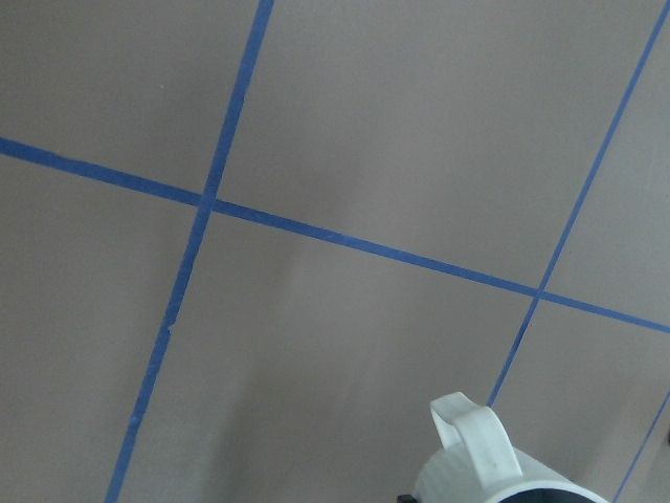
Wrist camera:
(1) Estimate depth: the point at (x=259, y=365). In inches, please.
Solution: 16.6 in from the camera.
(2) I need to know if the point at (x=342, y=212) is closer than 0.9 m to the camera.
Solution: yes
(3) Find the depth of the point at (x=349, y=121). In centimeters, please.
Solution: Maybe 39.2 cm.
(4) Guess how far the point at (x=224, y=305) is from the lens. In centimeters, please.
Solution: Maybe 39.0 cm.
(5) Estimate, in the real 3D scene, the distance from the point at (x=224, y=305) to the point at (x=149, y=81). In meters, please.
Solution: About 0.173 m, straight-line.
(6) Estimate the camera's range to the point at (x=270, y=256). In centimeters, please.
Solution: 39.6 cm.
